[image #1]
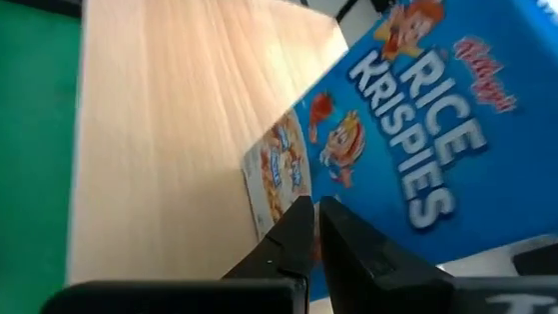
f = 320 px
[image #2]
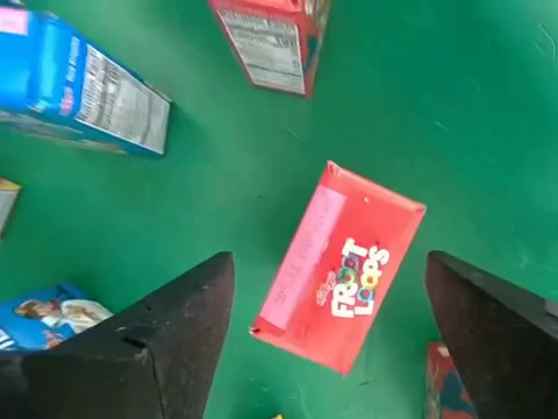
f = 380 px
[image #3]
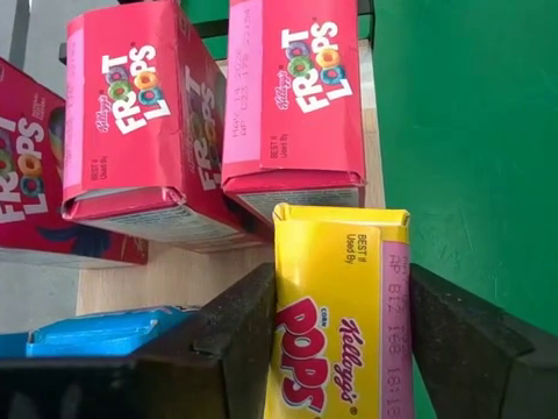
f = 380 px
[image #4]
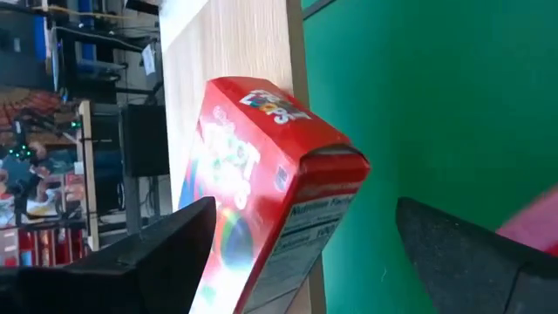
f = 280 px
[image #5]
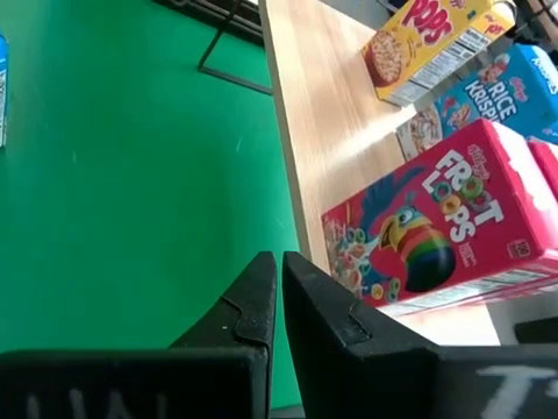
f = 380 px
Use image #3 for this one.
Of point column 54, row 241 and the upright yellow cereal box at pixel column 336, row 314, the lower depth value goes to the upright yellow cereal box at pixel column 336, row 314.
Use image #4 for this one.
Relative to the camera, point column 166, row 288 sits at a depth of 2.8 inches.
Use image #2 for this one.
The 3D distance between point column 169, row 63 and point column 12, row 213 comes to 6.2 inches.
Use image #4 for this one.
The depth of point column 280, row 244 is 4.2 inches.
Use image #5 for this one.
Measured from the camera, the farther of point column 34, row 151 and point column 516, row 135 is point column 34, row 151.
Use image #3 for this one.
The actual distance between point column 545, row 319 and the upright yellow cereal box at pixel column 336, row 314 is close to 12.5 inches.
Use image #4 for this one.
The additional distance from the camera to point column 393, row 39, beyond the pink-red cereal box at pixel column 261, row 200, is 5.8 inches.
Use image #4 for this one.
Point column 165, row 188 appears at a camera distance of 116.8 inches.
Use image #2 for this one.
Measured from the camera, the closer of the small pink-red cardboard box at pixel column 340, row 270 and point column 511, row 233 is the small pink-red cardboard box at pixel column 340, row 270.
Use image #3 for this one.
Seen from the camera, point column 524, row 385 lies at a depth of 2.1 inches.
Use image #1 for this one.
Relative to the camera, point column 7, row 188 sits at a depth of 9.3 inches.
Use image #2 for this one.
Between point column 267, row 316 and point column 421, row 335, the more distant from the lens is point column 421, row 335.
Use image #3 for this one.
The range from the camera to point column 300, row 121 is 4.3 inches.
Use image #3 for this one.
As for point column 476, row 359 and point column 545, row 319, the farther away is point column 545, row 319.
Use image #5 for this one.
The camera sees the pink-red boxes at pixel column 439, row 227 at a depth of 7.9 inches.
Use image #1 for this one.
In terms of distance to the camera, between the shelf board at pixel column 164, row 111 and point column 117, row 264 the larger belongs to the shelf board at pixel column 164, row 111.
